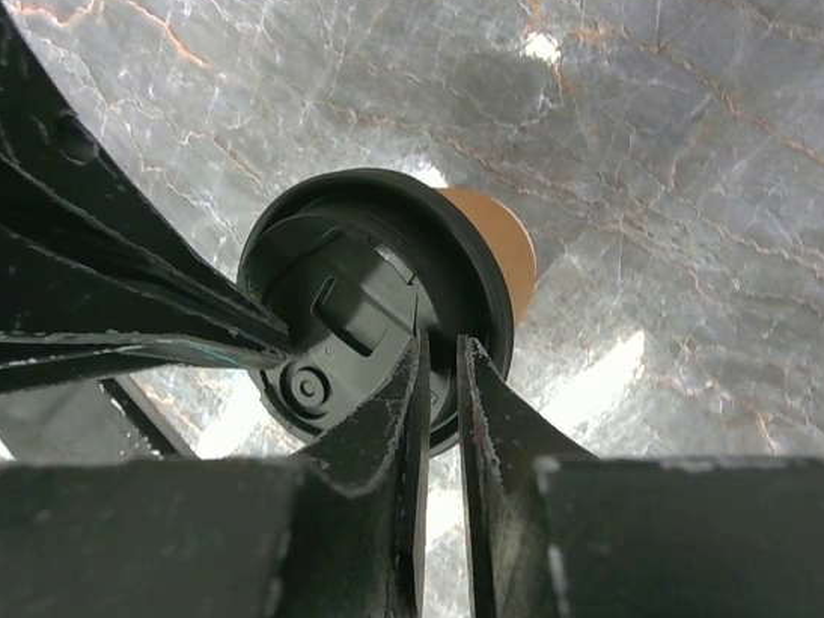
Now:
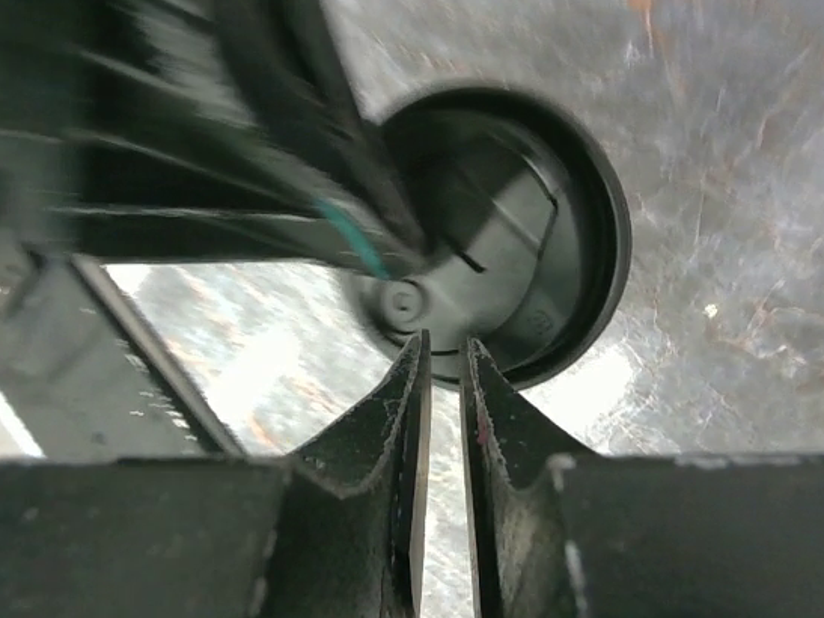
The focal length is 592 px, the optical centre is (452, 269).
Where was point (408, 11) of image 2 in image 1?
[333, 67]
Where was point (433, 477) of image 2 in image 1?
hidden
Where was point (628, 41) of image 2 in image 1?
[540, 90]
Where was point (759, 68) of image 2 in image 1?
[666, 113]
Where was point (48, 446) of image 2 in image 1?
hidden
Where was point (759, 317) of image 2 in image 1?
[685, 354]
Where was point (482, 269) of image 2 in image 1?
[370, 351]
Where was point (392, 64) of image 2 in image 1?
[323, 120]
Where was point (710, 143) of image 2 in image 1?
[625, 188]
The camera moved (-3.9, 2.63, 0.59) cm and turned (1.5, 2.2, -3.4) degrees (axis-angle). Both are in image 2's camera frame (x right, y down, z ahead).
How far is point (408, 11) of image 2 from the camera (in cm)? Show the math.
Same point in image 1: (333, 67)
Lens distortion: small
Corrected for the turn = (333, 67) rotated by (-1.5, -2.2, 3.4) degrees = (322, 75)
Shift in x = 322 − 408 = -86 px
Pixels from centre = 322 − 452 = -130 px
Depth = (focal length × move right − pixels from centre × move ahead) / shift = (592 × (-3.9) − (-130) × 0.59) / (-86) = (-2308.8 − (-76.7)) / (-86) = -2232.1 / (-86) = 26.0 cm
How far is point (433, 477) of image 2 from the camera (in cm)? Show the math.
Same point in image 1: hidden, so can't triangulate
Estimated depth ≈ 28.9 cm
